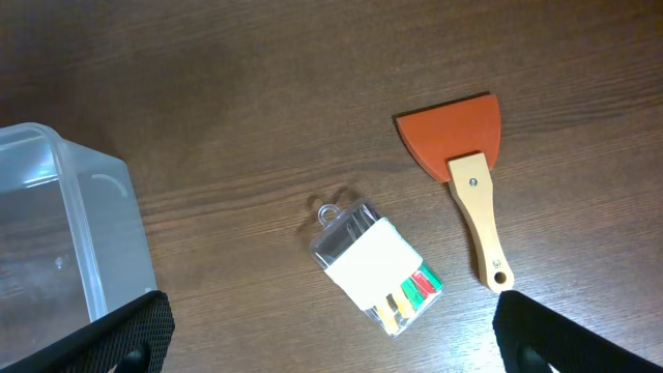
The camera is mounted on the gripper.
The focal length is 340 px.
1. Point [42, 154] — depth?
Looks like 0.306 meters.
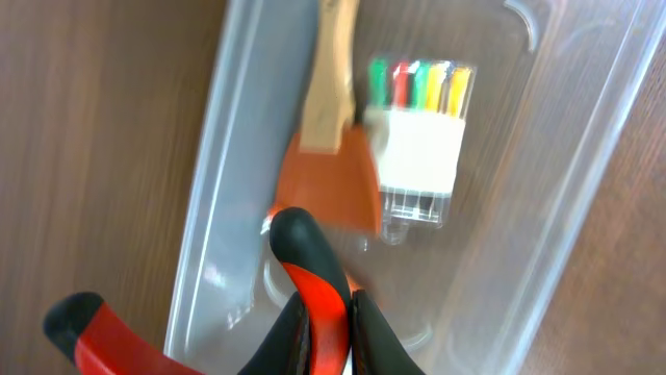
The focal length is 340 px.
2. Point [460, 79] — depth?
Looks like 0.226 meters.
